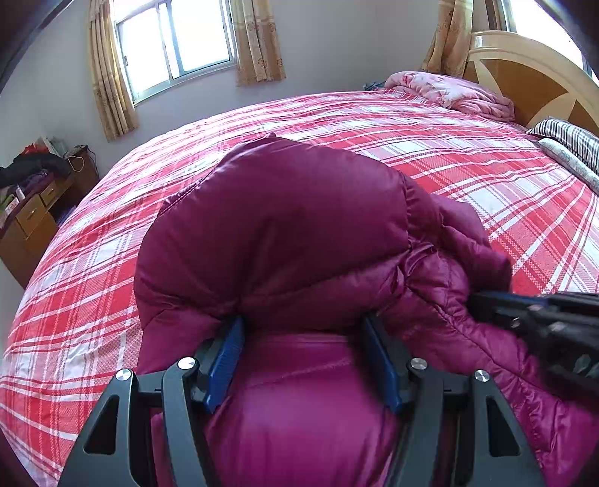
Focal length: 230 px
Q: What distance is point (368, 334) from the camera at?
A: 9.4 cm.
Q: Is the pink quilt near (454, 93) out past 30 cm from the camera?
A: yes
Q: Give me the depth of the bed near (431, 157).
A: Roughly 30.5 cm.
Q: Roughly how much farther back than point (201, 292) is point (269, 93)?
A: I'd say 146.4 cm.
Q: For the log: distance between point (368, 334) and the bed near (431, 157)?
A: They're about 32.8 cm apart.
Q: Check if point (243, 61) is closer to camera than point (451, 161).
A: no
